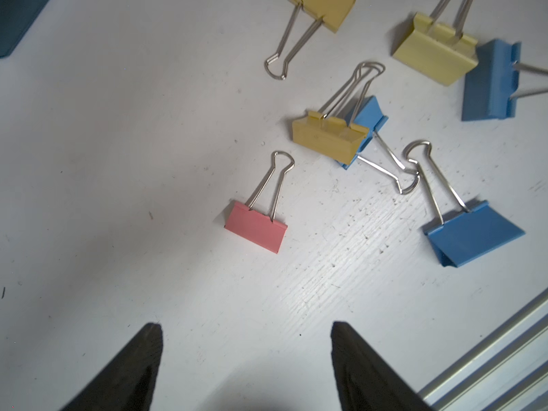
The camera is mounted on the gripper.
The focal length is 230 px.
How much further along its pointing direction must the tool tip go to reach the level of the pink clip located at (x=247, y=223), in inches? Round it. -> 4 inches
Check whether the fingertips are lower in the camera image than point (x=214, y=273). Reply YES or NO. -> YES
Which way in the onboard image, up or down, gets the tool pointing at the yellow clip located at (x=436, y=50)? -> up
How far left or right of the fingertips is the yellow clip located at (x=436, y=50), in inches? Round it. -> right by 6 inches
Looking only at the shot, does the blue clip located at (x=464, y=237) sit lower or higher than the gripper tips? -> higher
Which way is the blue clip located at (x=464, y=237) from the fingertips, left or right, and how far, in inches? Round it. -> right by 7 inches
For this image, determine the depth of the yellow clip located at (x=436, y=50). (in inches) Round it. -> 7 inches
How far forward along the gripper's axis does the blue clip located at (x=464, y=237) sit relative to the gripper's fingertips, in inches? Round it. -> 3 inches
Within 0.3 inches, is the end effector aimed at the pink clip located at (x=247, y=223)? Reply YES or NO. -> NO
